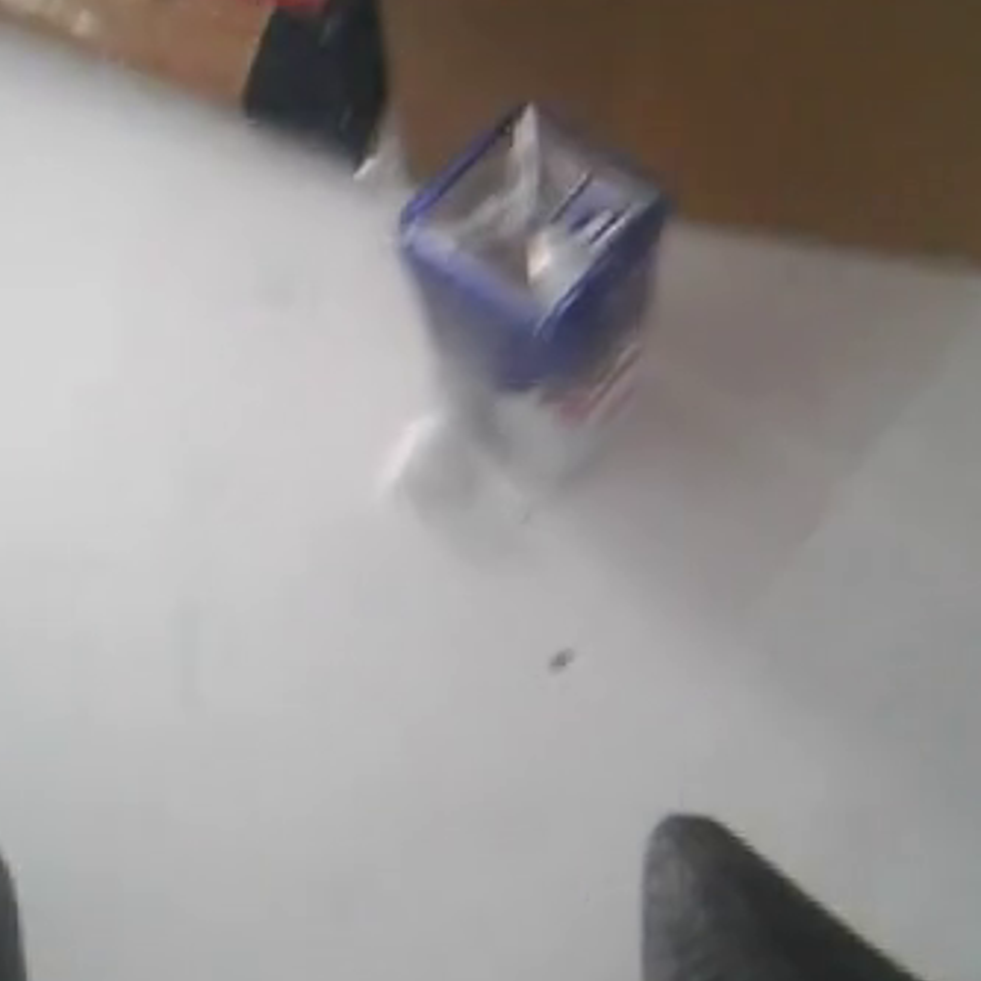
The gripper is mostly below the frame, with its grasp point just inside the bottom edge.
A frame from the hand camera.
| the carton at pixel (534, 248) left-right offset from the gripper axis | Right by 5.0 cm |
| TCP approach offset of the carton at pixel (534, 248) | 21.2 cm |
